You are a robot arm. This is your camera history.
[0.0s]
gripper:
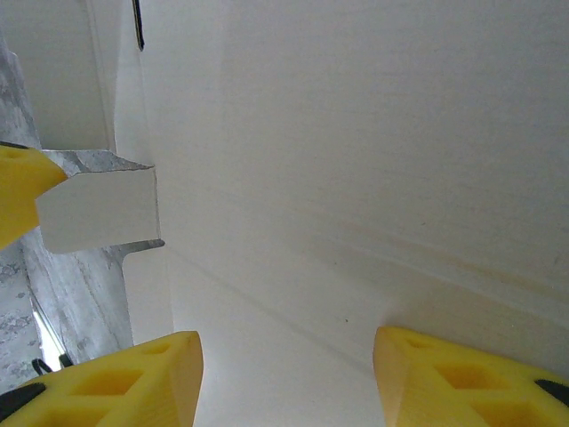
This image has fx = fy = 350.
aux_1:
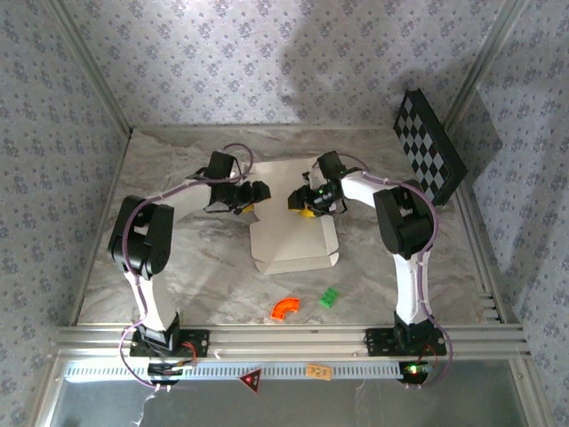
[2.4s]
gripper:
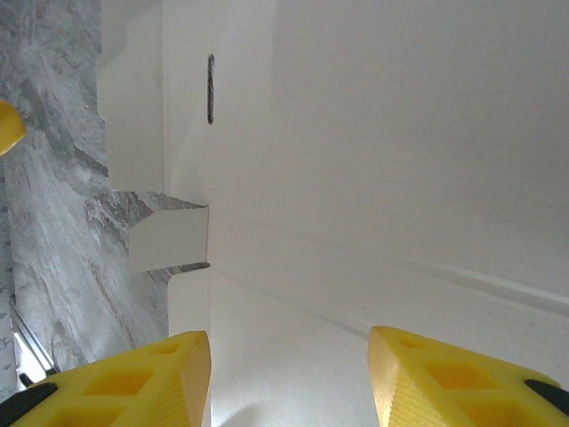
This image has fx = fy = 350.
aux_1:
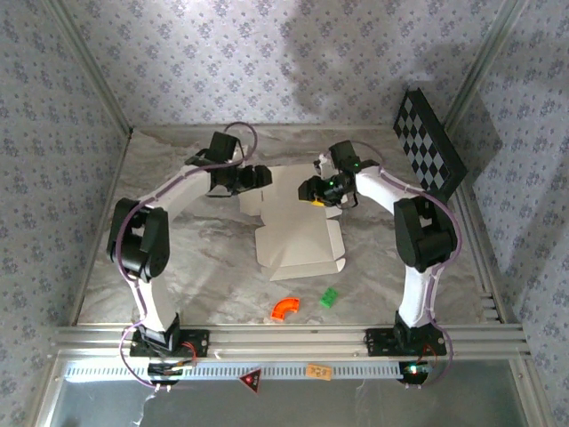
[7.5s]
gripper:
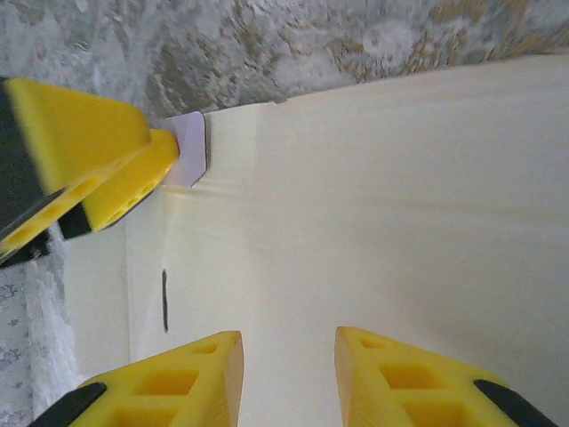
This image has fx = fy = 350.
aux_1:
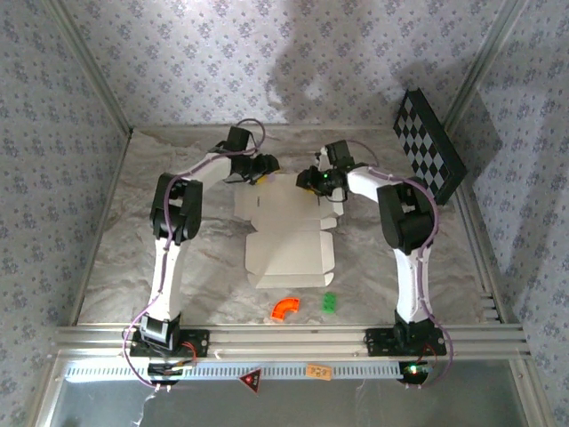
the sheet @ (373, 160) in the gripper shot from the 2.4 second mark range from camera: 15 cm
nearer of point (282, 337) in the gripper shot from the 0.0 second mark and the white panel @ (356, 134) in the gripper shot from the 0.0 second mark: The white panel @ (356, 134) in the gripper shot from the 0.0 second mark
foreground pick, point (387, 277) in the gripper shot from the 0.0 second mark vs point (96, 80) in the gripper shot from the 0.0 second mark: Point (387, 277) in the gripper shot from the 0.0 second mark
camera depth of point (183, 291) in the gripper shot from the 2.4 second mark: 26 cm
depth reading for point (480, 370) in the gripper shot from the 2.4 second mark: 7 cm
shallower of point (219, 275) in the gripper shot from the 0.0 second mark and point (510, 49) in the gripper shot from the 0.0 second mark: Point (510, 49) in the gripper shot from the 0.0 second mark
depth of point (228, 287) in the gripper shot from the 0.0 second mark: 15 cm
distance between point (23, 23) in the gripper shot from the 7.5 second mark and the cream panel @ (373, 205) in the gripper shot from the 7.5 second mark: 52 cm
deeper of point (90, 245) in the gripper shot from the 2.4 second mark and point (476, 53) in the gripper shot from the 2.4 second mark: Point (90, 245) in the gripper shot from the 2.4 second mark
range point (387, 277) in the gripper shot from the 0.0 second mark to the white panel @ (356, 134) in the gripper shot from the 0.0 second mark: 4 cm
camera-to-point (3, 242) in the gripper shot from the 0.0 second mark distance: 16 cm
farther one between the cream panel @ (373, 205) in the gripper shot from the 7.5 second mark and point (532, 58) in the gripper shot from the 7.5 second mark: The cream panel @ (373, 205) in the gripper shot from the 7.5 second mark
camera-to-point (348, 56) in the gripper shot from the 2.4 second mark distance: 15 cm
